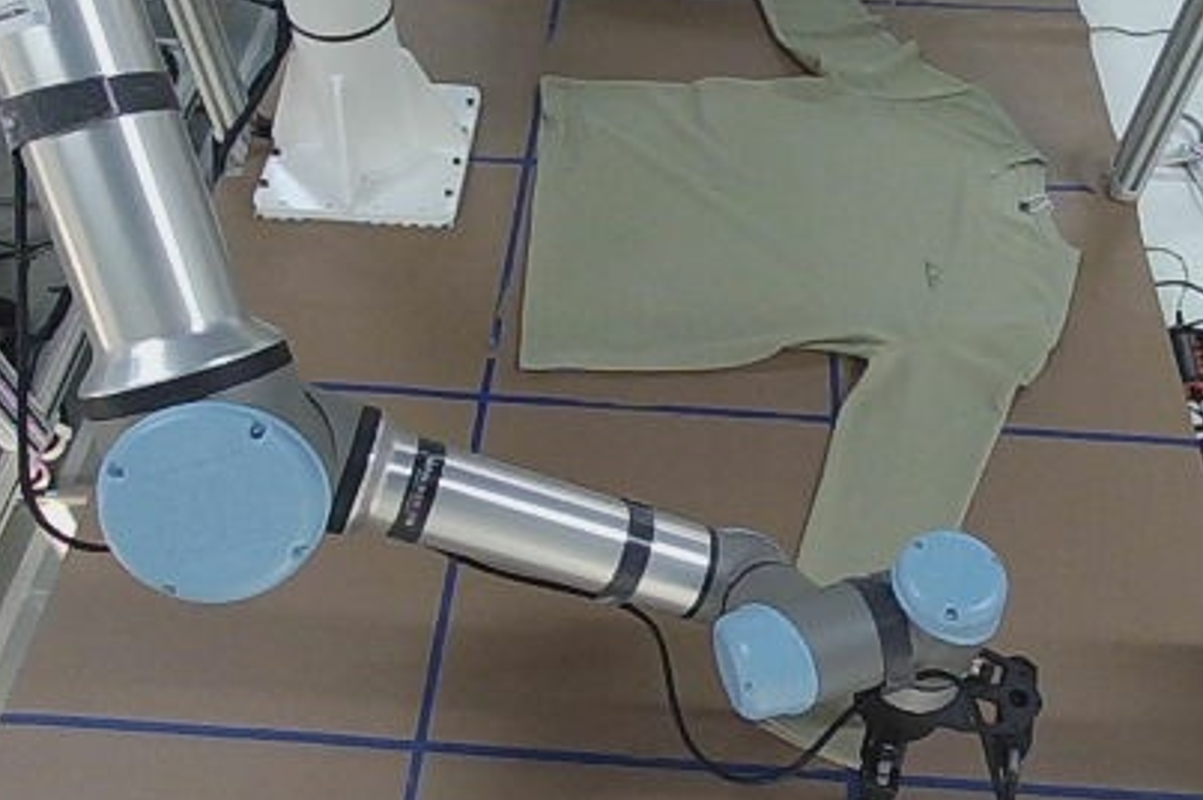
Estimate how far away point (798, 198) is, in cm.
144.3
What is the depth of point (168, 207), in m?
0.586
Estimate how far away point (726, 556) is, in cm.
84.4
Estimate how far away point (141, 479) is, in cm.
57.5
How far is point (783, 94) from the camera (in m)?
1.558
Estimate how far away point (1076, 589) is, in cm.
111.7
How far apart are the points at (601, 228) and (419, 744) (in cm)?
69.4
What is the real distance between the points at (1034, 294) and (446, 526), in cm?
87.0
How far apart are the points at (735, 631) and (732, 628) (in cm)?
0.4
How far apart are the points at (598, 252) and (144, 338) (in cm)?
84.5
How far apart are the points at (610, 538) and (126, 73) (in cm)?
43.5
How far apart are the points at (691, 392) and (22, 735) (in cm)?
75.3
